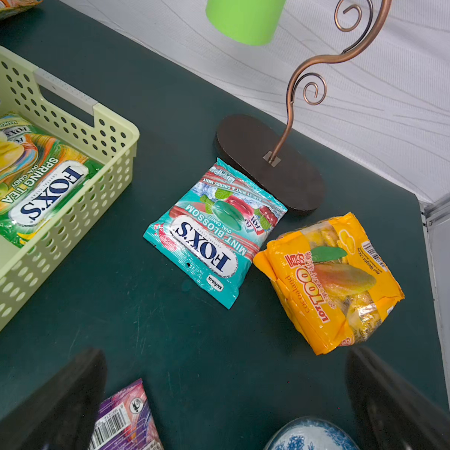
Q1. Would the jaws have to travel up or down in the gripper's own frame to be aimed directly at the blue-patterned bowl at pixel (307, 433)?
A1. Down.

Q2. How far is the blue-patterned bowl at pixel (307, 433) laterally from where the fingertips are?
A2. Right: 0.08 m.

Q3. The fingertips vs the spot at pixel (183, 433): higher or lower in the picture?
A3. Higher.

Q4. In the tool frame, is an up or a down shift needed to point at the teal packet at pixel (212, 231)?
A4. Down.

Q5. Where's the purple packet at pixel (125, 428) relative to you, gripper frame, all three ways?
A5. Left: 0.09 m, down: 0.17 m and forward: 0.06 m.

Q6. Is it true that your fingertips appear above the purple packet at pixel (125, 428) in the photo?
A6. Yes.

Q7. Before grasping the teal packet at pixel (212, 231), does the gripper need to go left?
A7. Yes.

